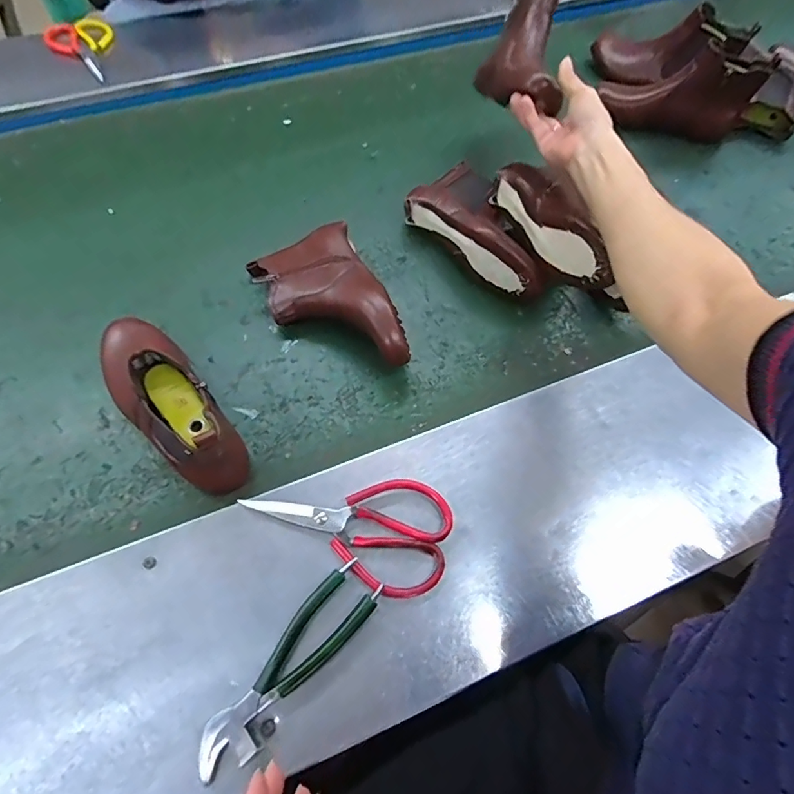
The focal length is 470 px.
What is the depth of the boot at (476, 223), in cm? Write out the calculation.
Endpoints: (416, 186), (548, 285)
Physical span: about 22.6 cm
Apparent span = sqrt((548 - 416)^2 + (285 - 186)^2) = 165 px
Distance from the camera = focal length * physical span / apparent span = 470 * 22.6 / 165 = 64.4 cm
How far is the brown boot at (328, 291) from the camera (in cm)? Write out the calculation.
Endpoints: (324, 225), (402, 366)
Physical span: about 19.9 cm
Apparent span = sqrt((402 - 324)^2 + (366 - 225)^2) = 161 px
Distance from the camera = focal length * physical span / apparent span = 470 * 19.9 / 161 = 58.1 cm
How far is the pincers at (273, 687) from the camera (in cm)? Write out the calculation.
Endpoints: (358, 561), (198, 755)
Physical span: about 21.5 cm
Apparent span = sqrt((358 - 198)^2 + (755 - 561)^2) = 251 px
Distance from the camera = focal length * physical span / apparent span = 470 * 21.5 / 251 = 40.3 cm
